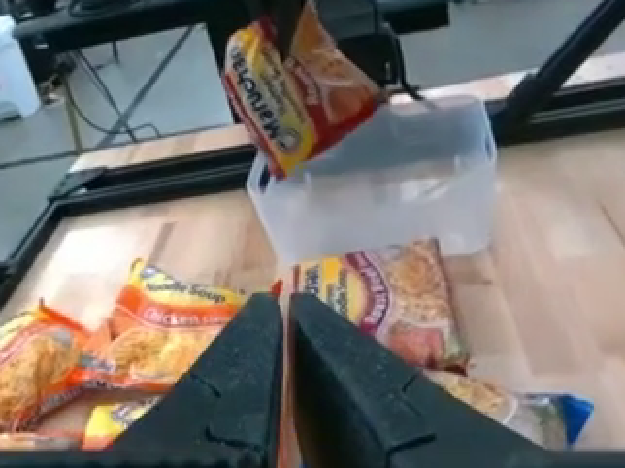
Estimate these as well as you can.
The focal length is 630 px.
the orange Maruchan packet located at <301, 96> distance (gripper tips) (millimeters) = 400
